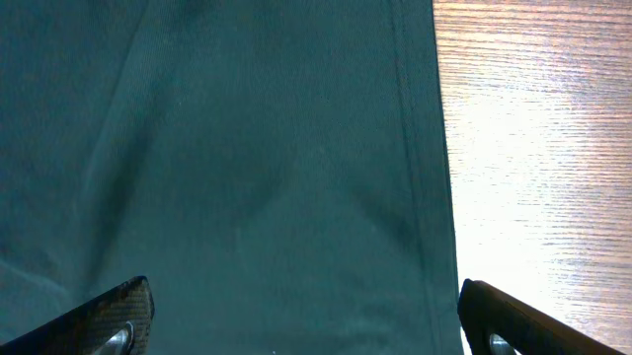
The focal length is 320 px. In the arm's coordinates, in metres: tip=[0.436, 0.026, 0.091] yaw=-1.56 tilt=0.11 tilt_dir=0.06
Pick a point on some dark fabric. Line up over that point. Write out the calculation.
Dark fabric: at (224, 162)
Spot straight below the gripper: (314, 182)
Gap right in the image ≈ -0.054 m
Gap up in the image ≈ 0.013 m
Image right, in the arm's axes = (cos(yaw), sin(yaw)) = (cos(-1.56), sin(-1.56)) = (0.011, -1.000)
Image up, in the arm's axes = (-sin(yaw), cos(yaw)) = (1.000, 0.011)
Move = gap right · image right + gap up · image up = -0.054 · (0.011, -1.000) + 0.013 · (1.000, 0.011) = (0.012, 0.054) m
New position = tip + move = (0.436, 0.026) + (0.012, 0.054) = (0.448, 0.080) m
Length of the move = √(0.012² + 0.054²) = 0.055 m
Lined up before the move (within 0.02 m)? 0.055 ≥ 0.02, so no
